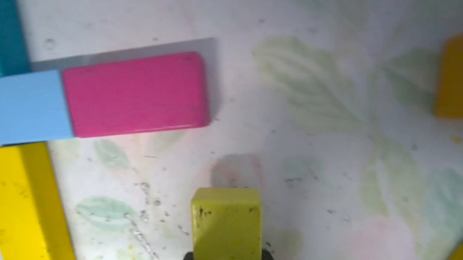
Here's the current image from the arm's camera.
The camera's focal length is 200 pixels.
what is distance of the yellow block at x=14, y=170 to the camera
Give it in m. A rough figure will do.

0.10 m

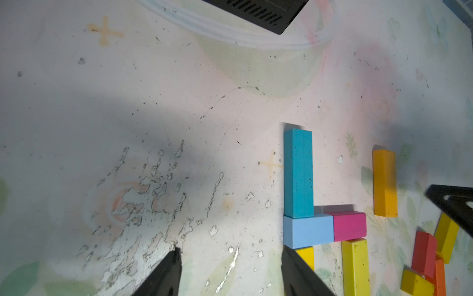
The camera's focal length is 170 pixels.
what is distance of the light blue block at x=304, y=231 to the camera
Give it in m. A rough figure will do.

0.17 m

